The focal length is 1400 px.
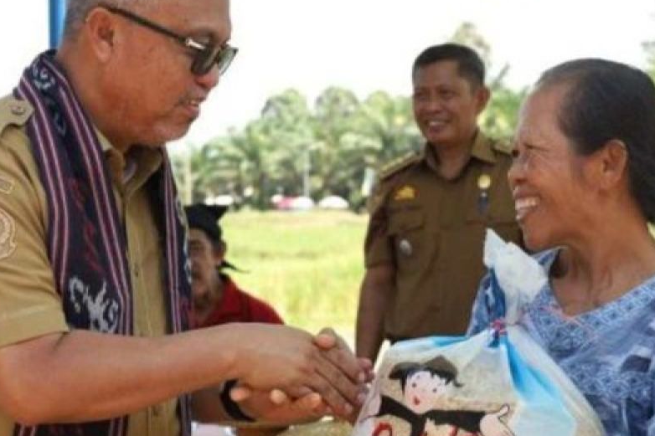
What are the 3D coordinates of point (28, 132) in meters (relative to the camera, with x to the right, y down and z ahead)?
(-0.41, -0.12, 1.93)

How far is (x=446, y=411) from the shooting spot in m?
1.84

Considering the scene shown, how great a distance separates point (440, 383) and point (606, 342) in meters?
0.28

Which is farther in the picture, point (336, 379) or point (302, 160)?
point (302, 160)

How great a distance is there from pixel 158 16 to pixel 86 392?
21.4 inches

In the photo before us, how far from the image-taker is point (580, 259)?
2.14 m

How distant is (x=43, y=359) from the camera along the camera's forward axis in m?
1.79

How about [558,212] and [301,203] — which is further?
[301,203]

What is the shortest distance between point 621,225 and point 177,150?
2953 cm

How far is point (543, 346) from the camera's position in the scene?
205cm

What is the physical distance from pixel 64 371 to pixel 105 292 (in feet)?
0.55

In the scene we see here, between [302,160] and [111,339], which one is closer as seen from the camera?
[111,339]

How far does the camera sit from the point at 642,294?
200 centimetres

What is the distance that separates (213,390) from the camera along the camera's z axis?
2.32 meters

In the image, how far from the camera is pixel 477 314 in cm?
220

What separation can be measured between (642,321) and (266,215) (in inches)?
1223

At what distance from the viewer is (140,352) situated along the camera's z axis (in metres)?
1.82

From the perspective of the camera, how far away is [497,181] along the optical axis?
526 centimetres

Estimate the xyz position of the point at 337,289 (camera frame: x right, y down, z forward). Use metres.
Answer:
(0.16, 1.16, 22.62)

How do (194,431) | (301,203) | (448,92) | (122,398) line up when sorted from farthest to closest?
(301,203)
(448,92)
(194,431)
(122,398)

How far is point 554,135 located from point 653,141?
15 cm

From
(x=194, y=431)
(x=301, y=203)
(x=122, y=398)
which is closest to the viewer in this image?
(x=122, y=398)

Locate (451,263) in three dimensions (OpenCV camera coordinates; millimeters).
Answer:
(463, 170, 5227)
